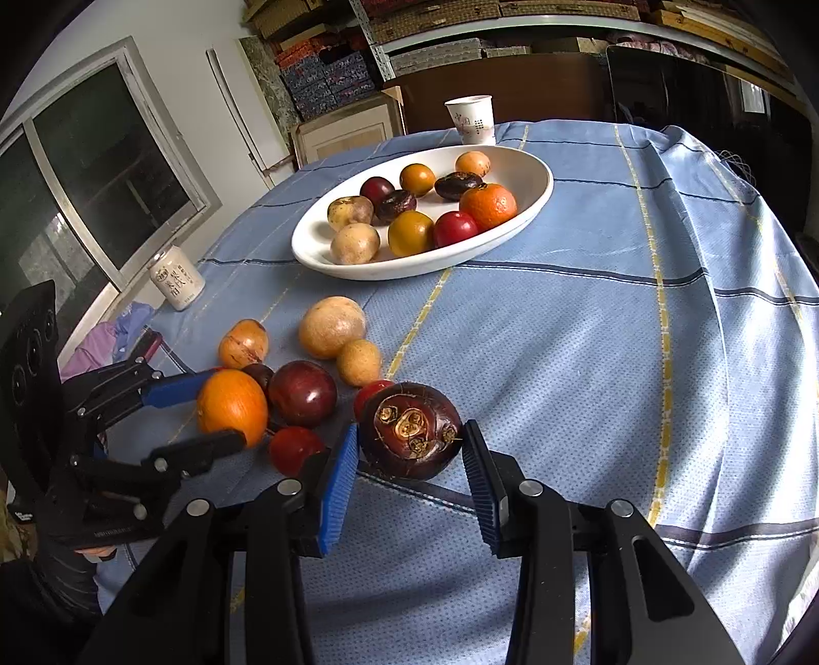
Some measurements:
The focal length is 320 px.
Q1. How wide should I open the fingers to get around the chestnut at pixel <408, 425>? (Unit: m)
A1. 0.039

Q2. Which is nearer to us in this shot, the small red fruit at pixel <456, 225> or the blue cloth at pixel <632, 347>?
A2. blue cloth

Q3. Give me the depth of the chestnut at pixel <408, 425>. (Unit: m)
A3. 0.114

